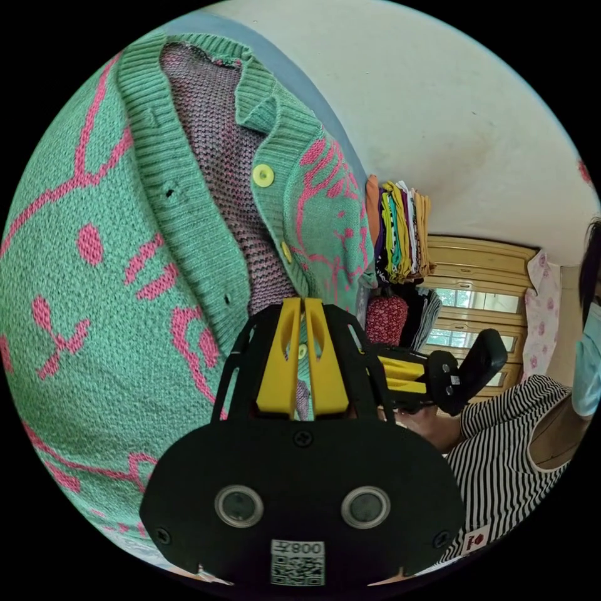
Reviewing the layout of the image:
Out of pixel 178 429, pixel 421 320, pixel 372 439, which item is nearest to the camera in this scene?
pixel 372 439

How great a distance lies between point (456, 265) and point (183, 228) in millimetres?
2045

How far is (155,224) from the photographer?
0.262ft

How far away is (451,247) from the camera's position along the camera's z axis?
133.7 centimetres

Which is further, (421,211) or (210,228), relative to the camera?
(421,211)

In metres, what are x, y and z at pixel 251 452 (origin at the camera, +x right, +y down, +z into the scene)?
(-0.016, 0.046, 0.042)

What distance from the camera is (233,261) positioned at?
0.133m

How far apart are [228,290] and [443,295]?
2.016 m

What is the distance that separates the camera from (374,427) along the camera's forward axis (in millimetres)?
49

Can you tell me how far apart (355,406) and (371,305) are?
76.1cm

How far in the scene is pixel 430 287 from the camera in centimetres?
148.7

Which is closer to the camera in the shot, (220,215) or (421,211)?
(220,215)

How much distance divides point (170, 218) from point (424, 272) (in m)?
0.791

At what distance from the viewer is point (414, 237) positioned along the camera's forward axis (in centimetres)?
60.5

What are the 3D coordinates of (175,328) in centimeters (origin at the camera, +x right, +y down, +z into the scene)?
(-8.9, 1.6, 10.3)

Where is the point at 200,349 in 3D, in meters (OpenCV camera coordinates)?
(-0.083, 0.034, 0.125)

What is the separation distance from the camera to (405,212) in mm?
604

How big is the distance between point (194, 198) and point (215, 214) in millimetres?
22

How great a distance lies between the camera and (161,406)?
0.104m

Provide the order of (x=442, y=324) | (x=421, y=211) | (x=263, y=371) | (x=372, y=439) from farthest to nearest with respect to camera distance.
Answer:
(x=442, y=324), (x=421, y=211), (x=263, y=371), (x=372, y=439)

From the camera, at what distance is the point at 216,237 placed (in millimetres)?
119

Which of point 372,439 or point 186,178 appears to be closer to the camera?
point 372,439

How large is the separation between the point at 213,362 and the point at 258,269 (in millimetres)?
97
